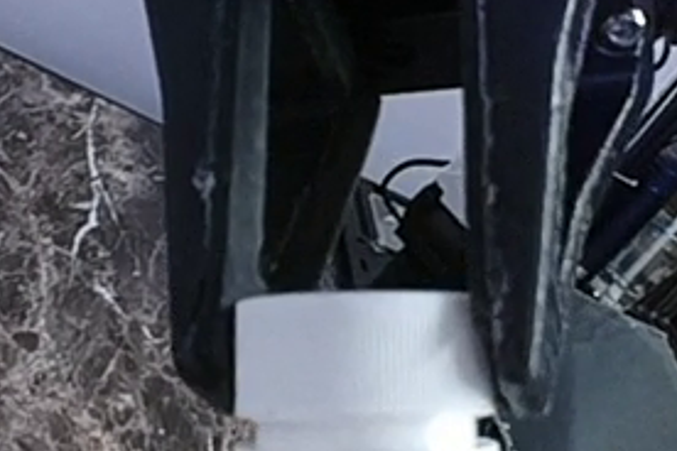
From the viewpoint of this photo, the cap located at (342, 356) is 7.8 centimeters away.
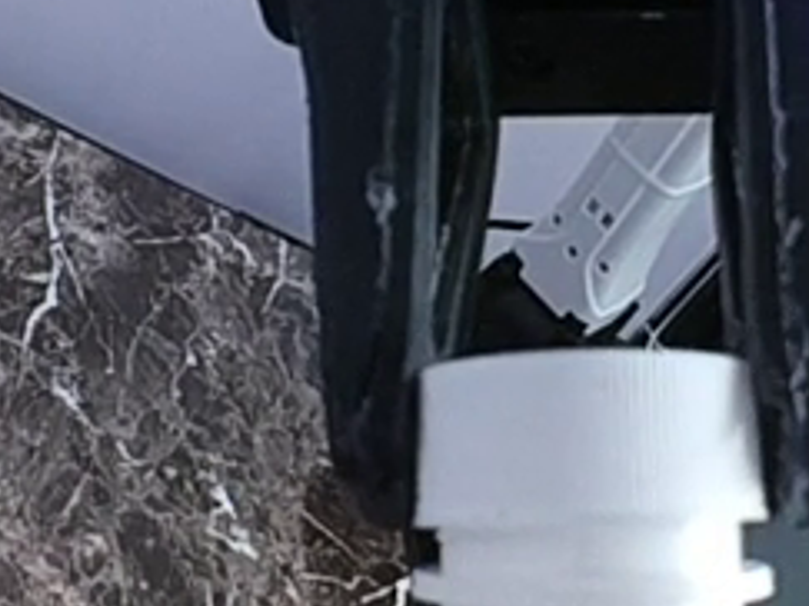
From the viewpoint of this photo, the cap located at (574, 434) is 7.8 centimeters away.
